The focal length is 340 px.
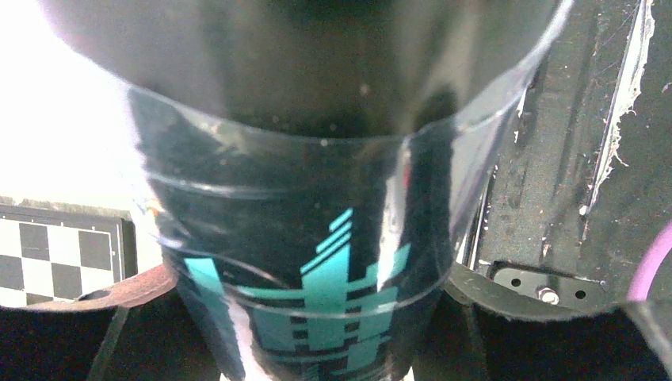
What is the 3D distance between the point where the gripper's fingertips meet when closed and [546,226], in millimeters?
173

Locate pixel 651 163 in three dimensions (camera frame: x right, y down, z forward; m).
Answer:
(0.197, -0.018, 0.211)

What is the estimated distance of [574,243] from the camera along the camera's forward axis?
9.02 inches

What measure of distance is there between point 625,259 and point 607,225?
0.025 meters

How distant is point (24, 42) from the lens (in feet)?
1.038

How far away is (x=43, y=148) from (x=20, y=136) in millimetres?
29

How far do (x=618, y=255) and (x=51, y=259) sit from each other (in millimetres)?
466

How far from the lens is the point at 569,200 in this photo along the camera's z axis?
8.92 inches

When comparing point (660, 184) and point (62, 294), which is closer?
point (660, 184)

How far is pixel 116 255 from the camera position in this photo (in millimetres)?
303

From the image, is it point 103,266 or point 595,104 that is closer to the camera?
point 595,104

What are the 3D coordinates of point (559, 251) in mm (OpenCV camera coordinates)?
(154, 40, 233)

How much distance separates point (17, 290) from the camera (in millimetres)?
336

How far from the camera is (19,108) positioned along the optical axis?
32.9 cm

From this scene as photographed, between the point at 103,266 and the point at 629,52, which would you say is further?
the point at 103,266

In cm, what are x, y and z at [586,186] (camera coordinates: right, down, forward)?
(16.5, -0.4, 22.3)

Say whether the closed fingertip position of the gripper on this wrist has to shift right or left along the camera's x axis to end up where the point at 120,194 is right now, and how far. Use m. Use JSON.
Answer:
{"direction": "left", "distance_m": 0.193}

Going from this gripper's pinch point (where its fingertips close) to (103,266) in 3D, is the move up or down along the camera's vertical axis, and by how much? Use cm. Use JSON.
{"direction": "down", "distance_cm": 4.9}

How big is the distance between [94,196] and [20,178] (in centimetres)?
9.3

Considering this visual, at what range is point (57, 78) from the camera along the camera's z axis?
1.029 feet

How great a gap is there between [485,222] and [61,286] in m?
0.383

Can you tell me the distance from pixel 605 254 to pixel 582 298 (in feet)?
0.107

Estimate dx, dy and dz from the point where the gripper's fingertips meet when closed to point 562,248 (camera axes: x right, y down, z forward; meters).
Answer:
(0.161, 0.021, 0.082)

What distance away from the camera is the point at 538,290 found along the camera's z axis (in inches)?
9.19

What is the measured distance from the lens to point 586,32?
21.1cm
